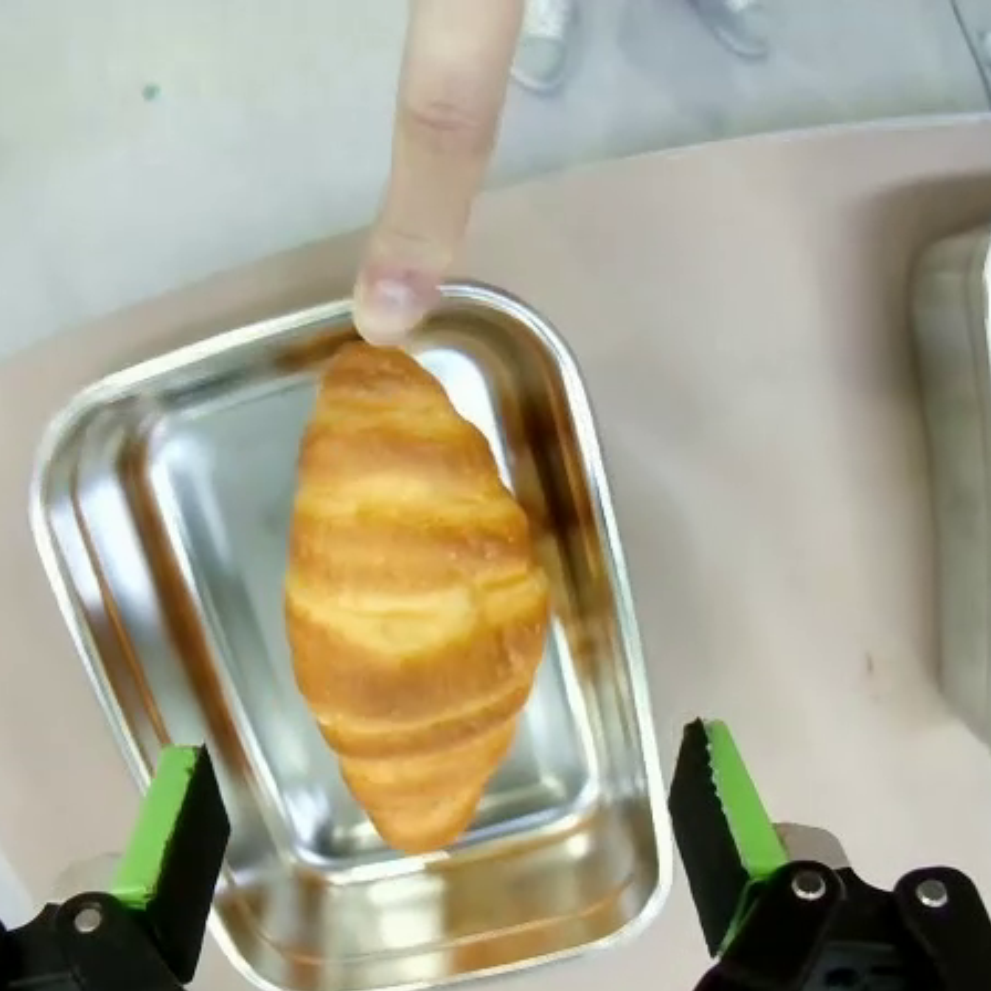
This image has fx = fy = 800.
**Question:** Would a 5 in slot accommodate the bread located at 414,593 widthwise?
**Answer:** Yes.

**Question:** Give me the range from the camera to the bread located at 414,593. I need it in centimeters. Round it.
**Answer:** 19 cm.

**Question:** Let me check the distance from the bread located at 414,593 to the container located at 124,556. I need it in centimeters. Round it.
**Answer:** 8 cm.

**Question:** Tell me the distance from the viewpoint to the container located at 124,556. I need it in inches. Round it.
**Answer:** 8 in.

